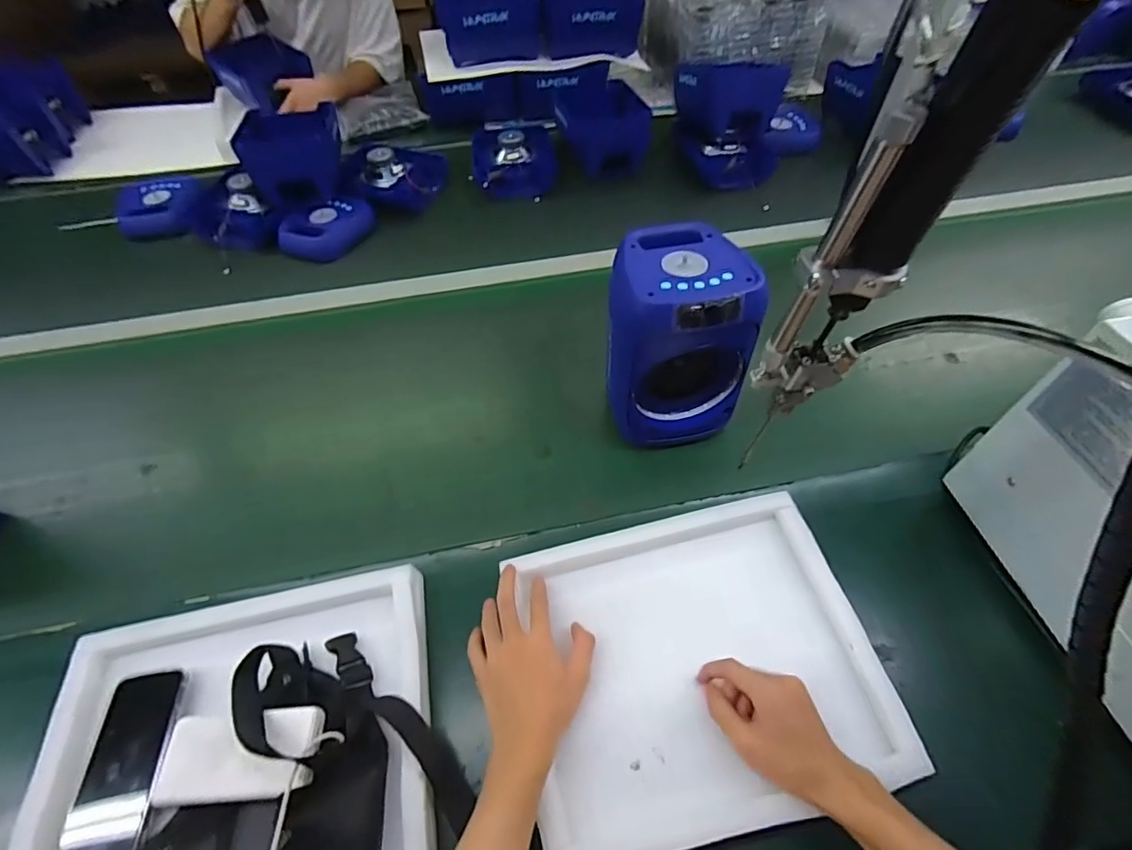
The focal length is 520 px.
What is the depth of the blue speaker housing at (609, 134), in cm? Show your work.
Endpoints: (610, 80), (609, 176)
Actual span: about 22.1 cm
Apparent span = sqrt((610 - 609)^2 + (176 - 80)^2) = 96 px
Depth = focal length * actual span / apparent span = 520 * 22.1 / 96 = 119.7 cm
